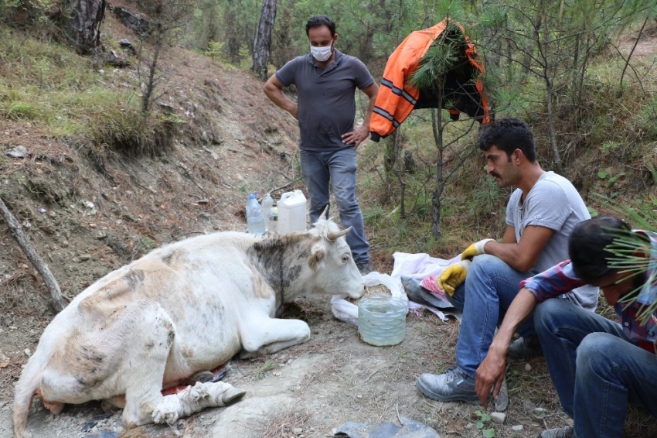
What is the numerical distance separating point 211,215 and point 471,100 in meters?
4.15

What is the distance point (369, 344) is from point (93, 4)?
8.01 m

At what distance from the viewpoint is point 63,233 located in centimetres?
529

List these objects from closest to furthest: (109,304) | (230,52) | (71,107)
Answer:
(109,304), (71,107), (230,52)

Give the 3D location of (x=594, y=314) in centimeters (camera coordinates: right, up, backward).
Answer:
(160, -57, -296)

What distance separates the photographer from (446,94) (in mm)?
5766

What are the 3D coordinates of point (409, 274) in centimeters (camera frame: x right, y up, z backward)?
(88, -60, -534)

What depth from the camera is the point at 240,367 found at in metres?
4.25

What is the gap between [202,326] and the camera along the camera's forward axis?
402 centimetres

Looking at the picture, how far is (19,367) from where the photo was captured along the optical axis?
4051 millimetres

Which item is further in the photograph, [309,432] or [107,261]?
[107,261]

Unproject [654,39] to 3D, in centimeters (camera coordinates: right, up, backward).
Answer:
(592, 327, -894)

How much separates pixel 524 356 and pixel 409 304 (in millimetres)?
1299

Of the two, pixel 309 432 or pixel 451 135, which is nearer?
pixel 309 432

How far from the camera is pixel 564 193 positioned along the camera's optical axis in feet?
10.6

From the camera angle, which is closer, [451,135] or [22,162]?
[22,162]

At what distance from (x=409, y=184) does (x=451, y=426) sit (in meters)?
5.03

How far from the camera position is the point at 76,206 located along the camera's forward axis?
562 cm

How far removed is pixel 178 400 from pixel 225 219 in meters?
4.43

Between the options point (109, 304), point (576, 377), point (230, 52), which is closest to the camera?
point (576, 377)

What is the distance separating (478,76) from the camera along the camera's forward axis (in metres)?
5.55

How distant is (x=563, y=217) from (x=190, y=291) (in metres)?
2.90

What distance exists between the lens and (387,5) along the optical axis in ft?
24.9
